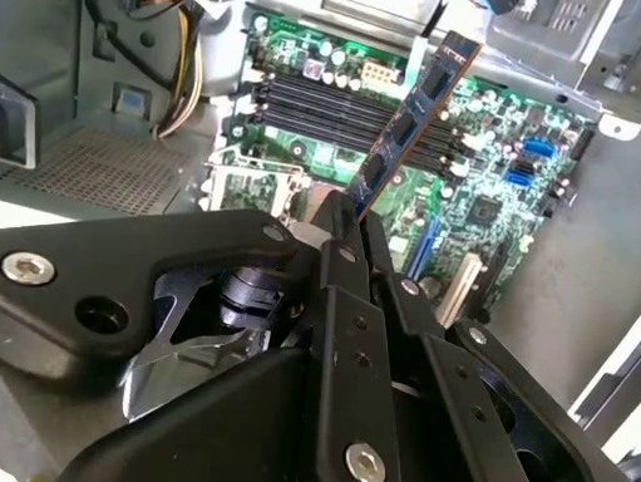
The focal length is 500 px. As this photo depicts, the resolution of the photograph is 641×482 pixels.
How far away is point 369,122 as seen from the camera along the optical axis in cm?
33.5

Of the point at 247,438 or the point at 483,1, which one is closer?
the point at 247,438

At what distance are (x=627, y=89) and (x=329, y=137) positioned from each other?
201 millimetres

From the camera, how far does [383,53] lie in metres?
0.32

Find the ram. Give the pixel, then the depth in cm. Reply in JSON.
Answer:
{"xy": [412, 117], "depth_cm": 14.2}

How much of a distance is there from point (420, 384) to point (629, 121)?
167 millimetres

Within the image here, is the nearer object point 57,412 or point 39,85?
point 57,412

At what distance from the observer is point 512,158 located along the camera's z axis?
0.35 meters

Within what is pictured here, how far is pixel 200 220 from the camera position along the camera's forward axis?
10.3 centimetres

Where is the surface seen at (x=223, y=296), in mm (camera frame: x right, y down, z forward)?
(-21, 12, 109)

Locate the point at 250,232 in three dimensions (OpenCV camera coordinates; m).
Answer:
(-0.015, -0.002, 0.109)

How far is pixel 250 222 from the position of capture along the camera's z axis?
0.11m

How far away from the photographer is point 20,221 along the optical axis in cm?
22.5

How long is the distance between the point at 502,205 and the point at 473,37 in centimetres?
12.1

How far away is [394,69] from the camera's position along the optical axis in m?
0.32

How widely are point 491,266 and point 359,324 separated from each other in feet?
1.06

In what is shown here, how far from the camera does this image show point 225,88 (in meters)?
0.34

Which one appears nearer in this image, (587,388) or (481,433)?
(481,433)
